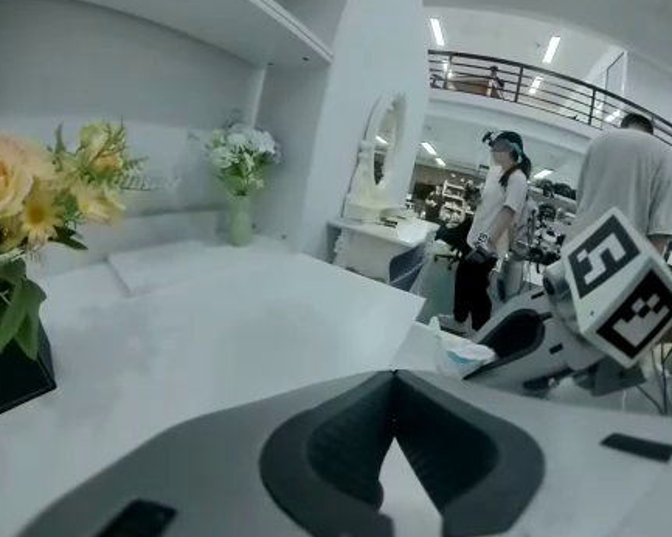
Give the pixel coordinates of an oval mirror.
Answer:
[384, 173]

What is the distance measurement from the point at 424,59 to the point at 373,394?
2.445 meters

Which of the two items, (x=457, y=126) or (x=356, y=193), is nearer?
(x=356, y=193)

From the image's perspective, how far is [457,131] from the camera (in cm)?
333.3

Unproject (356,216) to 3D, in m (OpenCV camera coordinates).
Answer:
(0.106, -0.287, 1.267)

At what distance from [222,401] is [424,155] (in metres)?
4.567

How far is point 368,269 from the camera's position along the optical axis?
119.6 centimetres

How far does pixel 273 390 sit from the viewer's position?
25.3 cm

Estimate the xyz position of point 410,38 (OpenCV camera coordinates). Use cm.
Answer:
(43.6, -163.0, 115.0)

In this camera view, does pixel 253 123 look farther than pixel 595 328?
Yes

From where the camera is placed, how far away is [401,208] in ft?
5.715

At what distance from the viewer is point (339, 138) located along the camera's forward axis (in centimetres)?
101.7

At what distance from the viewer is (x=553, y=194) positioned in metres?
2.658

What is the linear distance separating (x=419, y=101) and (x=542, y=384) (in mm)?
2379

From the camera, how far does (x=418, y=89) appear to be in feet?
5.321

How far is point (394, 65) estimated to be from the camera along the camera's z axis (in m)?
1.142

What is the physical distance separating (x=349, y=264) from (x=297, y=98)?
0.845m

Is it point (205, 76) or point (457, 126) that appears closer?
point (205, 76)
